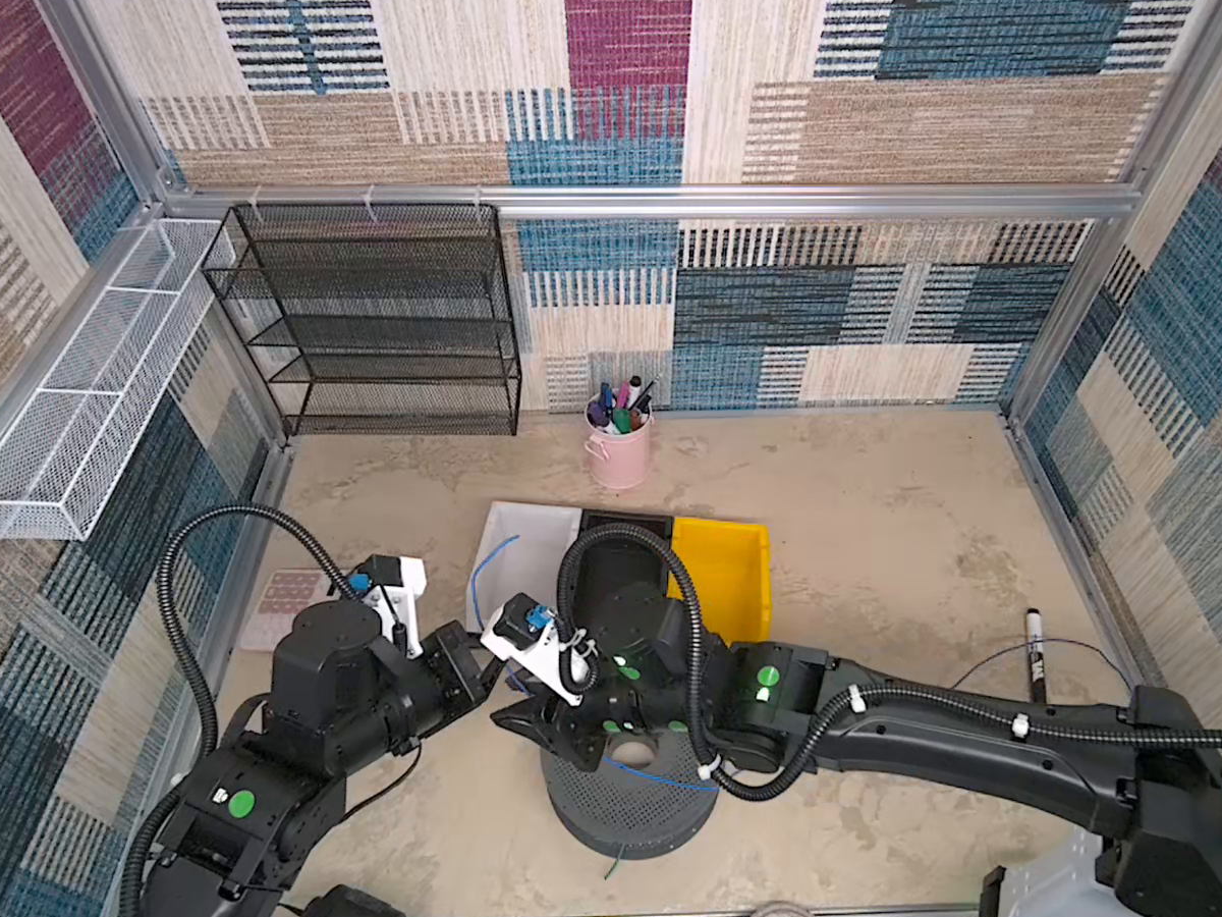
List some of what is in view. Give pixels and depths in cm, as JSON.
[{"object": "pink pen cup", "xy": [617, 462], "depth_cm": 109.5}, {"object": "black mesh shelf rack", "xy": [365, 319], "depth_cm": 112.8}, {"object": "white wire mesh basket", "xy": [52, 476], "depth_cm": 71.2}]
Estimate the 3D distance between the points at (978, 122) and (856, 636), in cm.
64.5
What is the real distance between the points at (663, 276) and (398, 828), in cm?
78.0
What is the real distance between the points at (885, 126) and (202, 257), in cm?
81.5
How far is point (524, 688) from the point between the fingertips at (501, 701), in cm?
2.3
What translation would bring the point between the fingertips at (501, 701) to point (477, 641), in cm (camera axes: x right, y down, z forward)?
-0.6, -6.9, -8.2
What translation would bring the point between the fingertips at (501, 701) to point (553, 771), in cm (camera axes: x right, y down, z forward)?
3.5, 10.7, 12.5
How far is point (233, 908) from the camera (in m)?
0.435
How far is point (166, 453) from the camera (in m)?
0.973
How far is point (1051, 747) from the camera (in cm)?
44.8
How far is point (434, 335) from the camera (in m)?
1.155
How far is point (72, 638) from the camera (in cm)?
79.5
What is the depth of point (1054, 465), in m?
1.203
